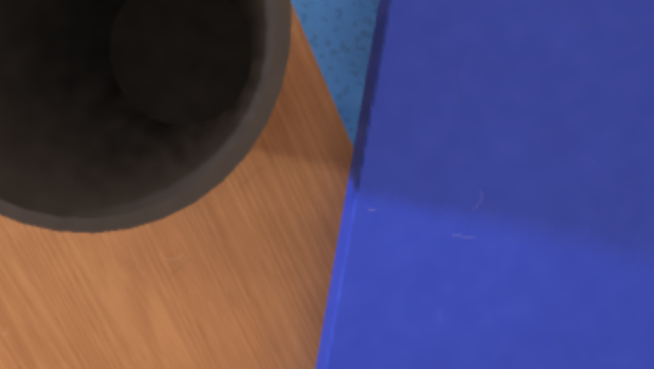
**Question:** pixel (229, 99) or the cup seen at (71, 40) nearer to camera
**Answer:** It looks like the cup seen at (71, 40) is nearer.

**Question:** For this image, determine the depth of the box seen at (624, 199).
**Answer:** The depth is 19.5 cm.

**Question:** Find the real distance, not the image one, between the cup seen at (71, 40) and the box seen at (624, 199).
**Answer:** Estimated: 18.5 cm.

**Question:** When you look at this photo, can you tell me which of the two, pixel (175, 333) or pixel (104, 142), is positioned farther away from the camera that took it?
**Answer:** That's pixel (175, 333).

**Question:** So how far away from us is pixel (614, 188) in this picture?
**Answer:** Around 19.4 cm.

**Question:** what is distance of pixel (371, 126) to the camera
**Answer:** That's 18.7 cm.

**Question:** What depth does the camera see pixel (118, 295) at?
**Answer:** I'd say 22.2 cm.

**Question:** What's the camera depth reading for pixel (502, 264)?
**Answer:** Roughly 19.6 cm.

